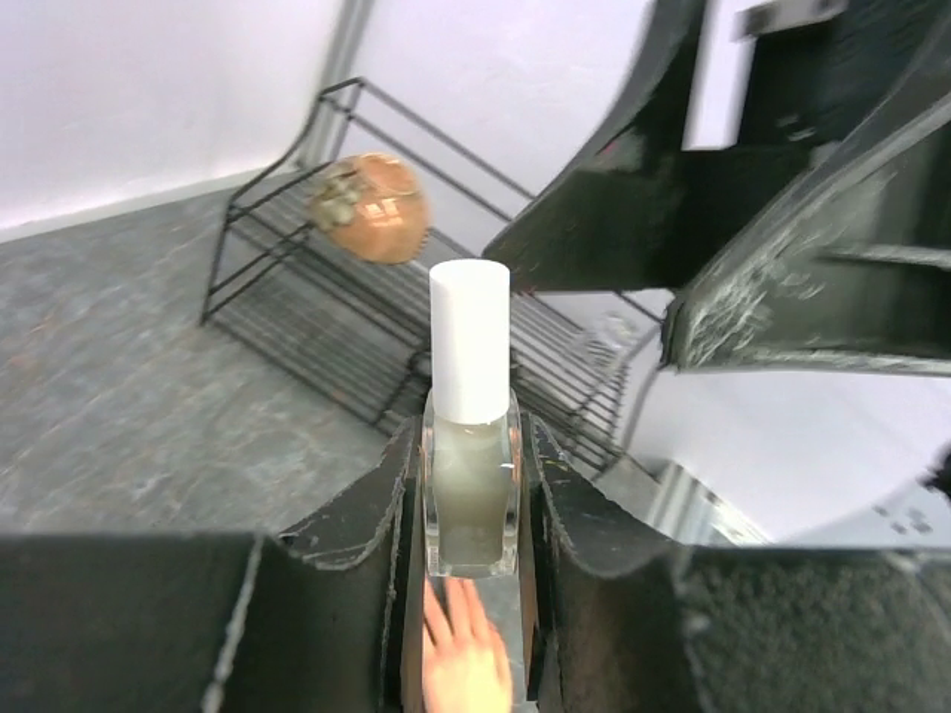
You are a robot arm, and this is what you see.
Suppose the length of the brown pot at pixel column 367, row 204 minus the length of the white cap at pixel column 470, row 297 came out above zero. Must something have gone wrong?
No

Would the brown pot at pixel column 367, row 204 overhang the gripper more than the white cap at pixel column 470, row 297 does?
Yes

